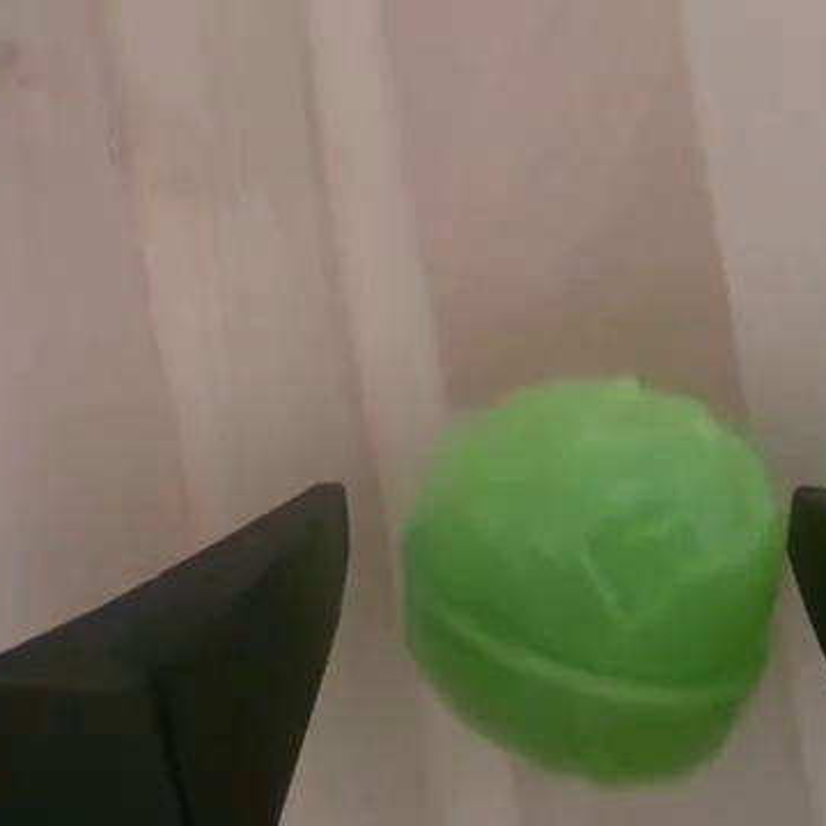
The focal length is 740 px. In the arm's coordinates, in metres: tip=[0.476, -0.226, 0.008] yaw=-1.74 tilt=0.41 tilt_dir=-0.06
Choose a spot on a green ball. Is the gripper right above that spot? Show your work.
Green ball: pixel (597, 526)
Spot straight below the gripper: (558, 531)
Gap right in the picture: about 0.003 m
Gap up in the picture: about 0.004 m
Picture right, in the arm's axes = (cos(yaw), sin(yaw)) = (cos(-1.74), sin(-1.74)) = (-0.168, -0.986)
Picture up, in the arm's axes = (-sin(yaw), cos(yaw)) = (0.986, -0.168)
Move = gap right * picture right + gap up * picture up = 0.003 * (-0.168, -0.986) + 0.004 * (0.986, -0.168) = (0.003, -0.004) m
Target = tip + move = (0.476, -0.226) + (0.003, -0.004) = (0.479, -0.230) m
Distance to move = sqrt(0.003^2 + (-0.004)^2) = 0.005 m
Lined up (within 0.02 m)? 0.005 < 0.02, so yes
